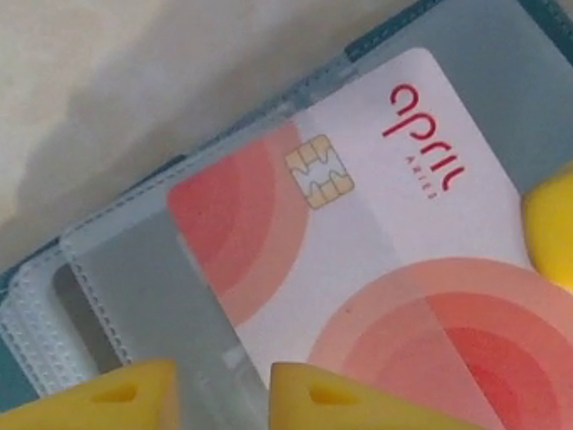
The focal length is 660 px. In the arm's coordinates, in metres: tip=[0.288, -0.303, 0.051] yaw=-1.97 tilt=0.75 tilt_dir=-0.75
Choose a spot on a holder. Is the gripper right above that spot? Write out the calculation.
Holder: at (483, 31)
Going straight down, the gripper lands at: (186, 380)
Gap right in the image ~ 0.072 m
Gap up in the image ~ 0.077 m
Image right, in the arm's axes = (cos(yaw), sin(yaw)) = (cos(-1.97), sin(-1.97)) = (-0.389, -0.921)
Image up, in the arm's axes = (-sin(yaw), cos(yaw)) = (0.921, -0.389)
Move = gap right * image right + gap up * image up = 0.072 * (-0.389, -0.921) + 0.077 * (0.921, -0.389) = (0.043, -0.096) m
New position = tip + move = (0.288, -0.303) + (0.043, -0.096) = (0.331, -0.399) m
Distance to move = sqrt(0.043**2 + (-0.096)**2) = 0.105 m
Lined up (within 0.02 m)? 0.105 >= 0.02, so no
